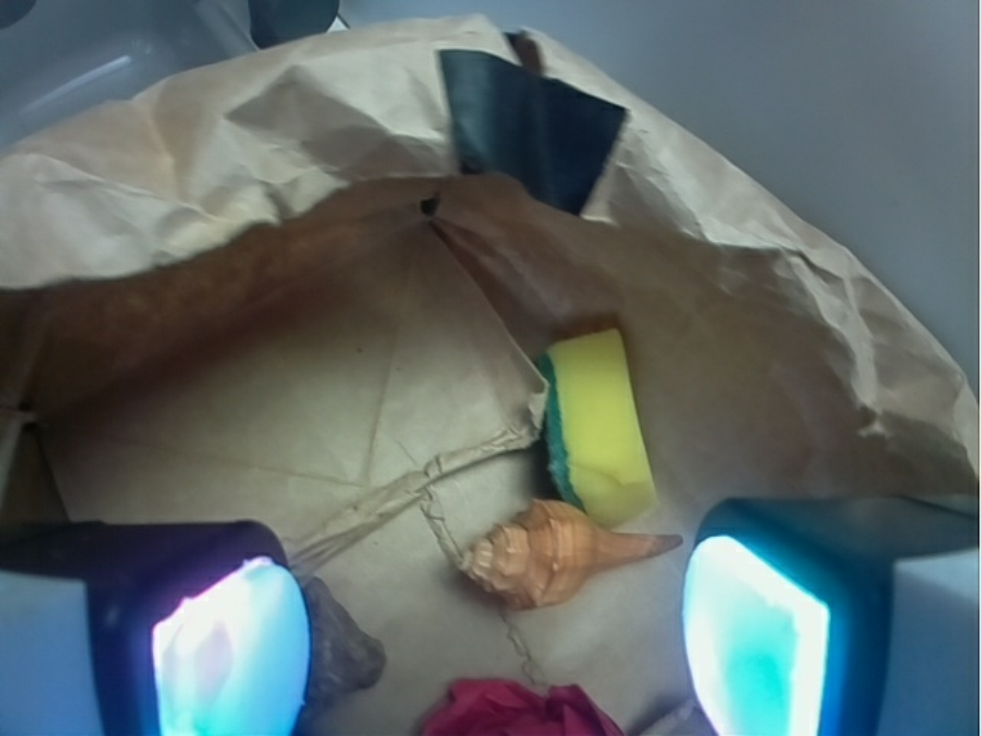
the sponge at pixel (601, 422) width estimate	0.029 metres
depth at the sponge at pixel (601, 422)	0.157 metres
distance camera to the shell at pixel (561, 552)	0.140 metres
